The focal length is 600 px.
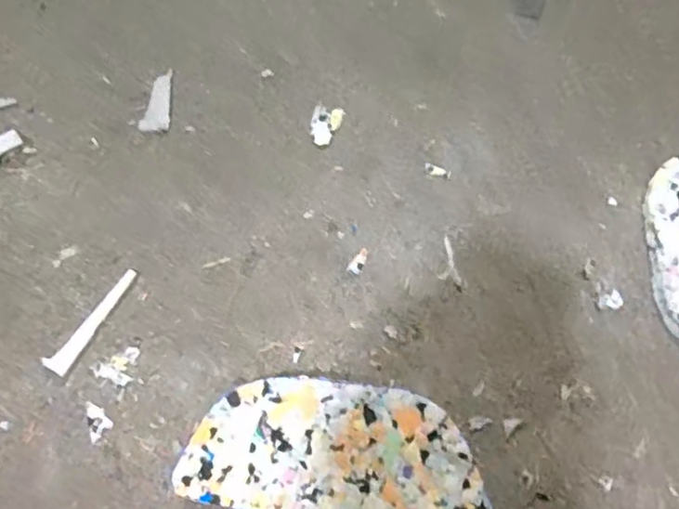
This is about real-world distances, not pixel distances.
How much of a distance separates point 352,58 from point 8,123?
439 mm

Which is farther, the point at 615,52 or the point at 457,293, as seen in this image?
the point at 615,52

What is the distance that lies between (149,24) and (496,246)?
21.85 inches

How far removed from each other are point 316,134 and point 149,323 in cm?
30.5

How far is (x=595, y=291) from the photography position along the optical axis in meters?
0.663

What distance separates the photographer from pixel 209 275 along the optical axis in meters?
0.659

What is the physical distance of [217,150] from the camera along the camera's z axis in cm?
73.3

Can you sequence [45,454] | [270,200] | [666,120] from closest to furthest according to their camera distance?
[45,454]
[270,200]
[666,120]

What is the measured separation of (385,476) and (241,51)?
568mm

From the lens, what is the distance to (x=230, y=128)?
74.8 cm

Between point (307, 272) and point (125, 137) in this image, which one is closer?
point (307, 272)

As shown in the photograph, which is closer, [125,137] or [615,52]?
[125,137]

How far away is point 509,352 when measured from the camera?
632 millimetres

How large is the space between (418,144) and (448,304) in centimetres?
21.2

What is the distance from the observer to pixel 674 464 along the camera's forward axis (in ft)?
1.934

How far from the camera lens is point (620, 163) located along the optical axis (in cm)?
74.1

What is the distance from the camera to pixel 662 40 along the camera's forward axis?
847 millimetres

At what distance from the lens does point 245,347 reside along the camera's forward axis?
62.9 cm

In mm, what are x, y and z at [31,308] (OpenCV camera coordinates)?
(-332, 59, 643)

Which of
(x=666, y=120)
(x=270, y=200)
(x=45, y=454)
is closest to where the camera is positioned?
(x=45, y=454)

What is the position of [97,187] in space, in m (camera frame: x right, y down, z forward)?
(-0.287, -0.080, 0.710)

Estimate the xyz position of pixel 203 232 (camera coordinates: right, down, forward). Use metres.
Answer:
(-0.154, -0.025, 0.679)

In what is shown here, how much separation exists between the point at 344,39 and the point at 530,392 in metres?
0.514
